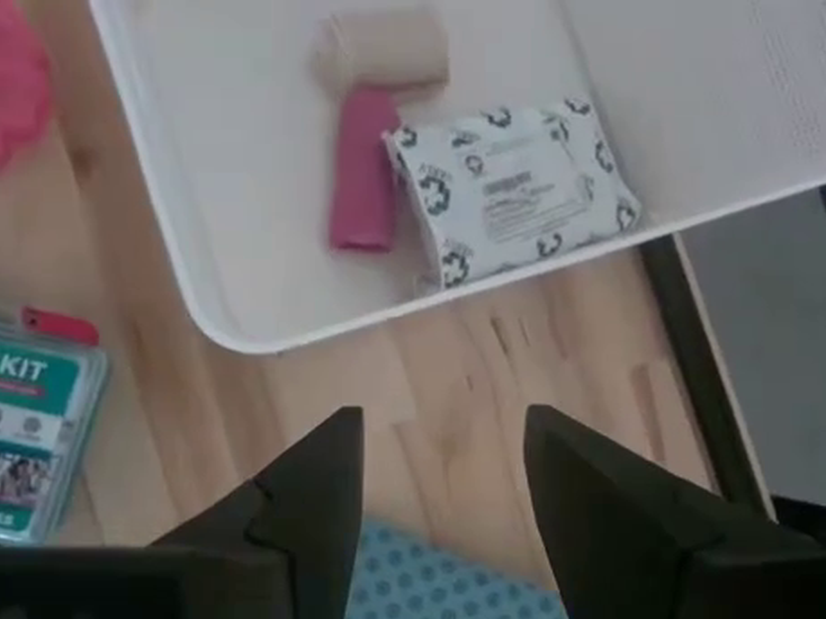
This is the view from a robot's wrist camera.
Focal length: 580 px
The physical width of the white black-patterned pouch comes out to 4.4 inches.
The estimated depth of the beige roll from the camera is 16.4 inches.
